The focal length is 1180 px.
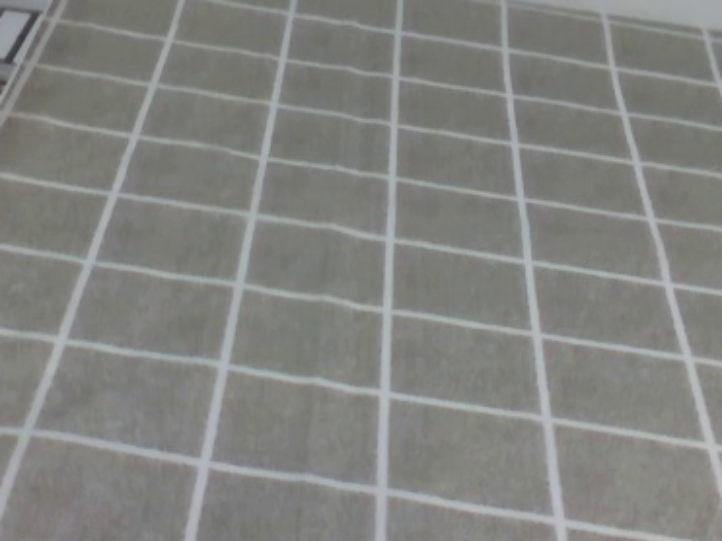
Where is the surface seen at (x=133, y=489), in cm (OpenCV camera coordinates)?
(-6.0, 5.7, 30.3)

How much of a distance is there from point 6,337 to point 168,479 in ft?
0.231

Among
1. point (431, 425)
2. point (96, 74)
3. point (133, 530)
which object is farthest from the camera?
point (96, 74)

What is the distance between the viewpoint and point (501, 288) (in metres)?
0.402

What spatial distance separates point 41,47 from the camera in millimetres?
474

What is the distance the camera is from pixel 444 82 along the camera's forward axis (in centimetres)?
50.6

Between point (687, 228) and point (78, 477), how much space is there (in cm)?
25.3

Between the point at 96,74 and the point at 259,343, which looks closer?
the point at 259,343

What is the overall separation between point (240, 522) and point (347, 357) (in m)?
0.075

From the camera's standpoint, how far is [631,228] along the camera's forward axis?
1.457 ft

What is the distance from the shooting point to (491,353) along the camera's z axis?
37.5 cm

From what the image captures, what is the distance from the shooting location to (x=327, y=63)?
0.503 meters

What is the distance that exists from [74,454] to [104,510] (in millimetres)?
20

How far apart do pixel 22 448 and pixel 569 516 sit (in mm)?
150

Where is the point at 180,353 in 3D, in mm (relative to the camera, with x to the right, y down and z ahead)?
(-54, 25, 348)

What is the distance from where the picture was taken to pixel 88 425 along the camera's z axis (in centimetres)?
31.8

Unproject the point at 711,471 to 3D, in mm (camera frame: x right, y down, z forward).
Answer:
(101, 59, 352)

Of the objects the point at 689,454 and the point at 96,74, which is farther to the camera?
the point at 96,74

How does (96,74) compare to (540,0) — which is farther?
(540,0)

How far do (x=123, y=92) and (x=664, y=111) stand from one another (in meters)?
0.228

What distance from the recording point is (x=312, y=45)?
512 mm

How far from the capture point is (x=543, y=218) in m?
0.440

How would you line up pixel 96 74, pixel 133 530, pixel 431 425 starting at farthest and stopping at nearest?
1. pixel 96 74
2. pixel 431 425
3. pixel 133 530
